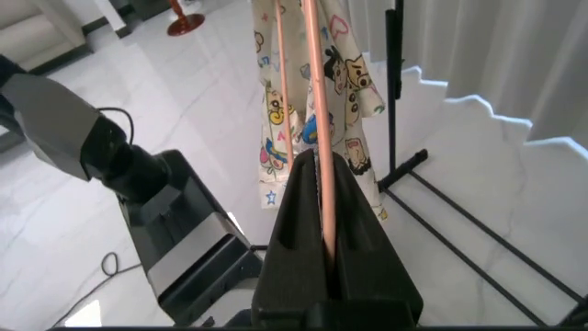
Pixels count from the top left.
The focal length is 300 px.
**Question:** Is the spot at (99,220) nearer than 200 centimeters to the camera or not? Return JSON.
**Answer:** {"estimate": true}

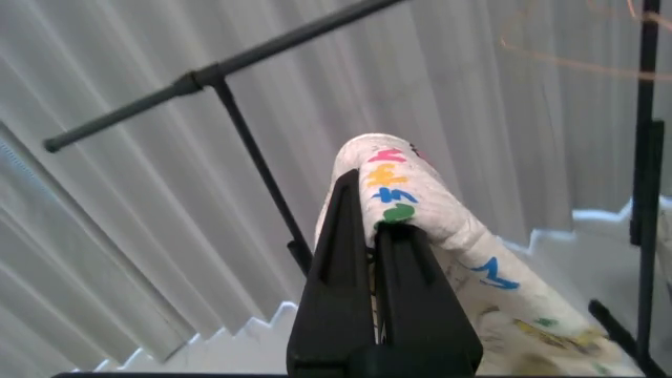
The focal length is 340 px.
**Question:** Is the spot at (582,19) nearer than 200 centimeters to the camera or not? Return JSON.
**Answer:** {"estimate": true}

